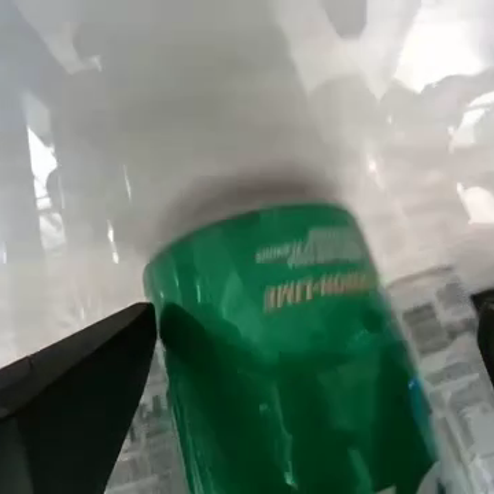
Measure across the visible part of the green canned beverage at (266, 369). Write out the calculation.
Physical size ≈ 5.7 cm
Edges: (169, 391), (399, 339)
Size in the image = sqrt((399 - 169)^2 + (391 - 339)^2) = 236 px
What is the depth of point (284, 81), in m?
0.078
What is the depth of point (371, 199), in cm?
14.0
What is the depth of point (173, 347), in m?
0.107
